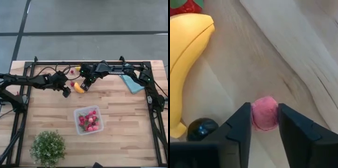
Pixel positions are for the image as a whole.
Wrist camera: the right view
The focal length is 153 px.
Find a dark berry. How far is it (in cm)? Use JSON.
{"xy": [200, 129], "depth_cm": 10.9}
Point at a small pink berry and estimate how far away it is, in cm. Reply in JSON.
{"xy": [264, 113], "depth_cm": 11.0}
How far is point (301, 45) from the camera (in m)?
0.124
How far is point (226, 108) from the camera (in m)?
0.126
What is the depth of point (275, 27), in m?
0.125
